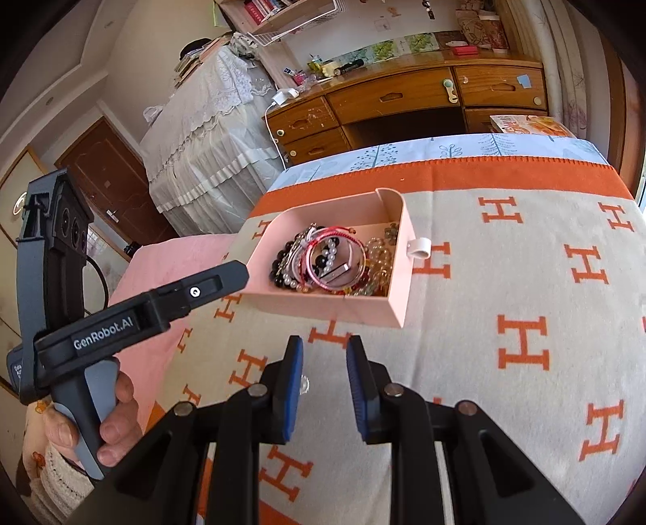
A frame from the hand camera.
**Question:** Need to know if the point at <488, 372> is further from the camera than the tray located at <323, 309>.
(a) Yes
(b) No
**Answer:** (b)

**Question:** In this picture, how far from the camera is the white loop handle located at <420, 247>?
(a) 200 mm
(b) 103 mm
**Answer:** (a)

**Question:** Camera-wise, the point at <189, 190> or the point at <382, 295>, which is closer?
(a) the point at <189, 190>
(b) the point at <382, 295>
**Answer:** (b)

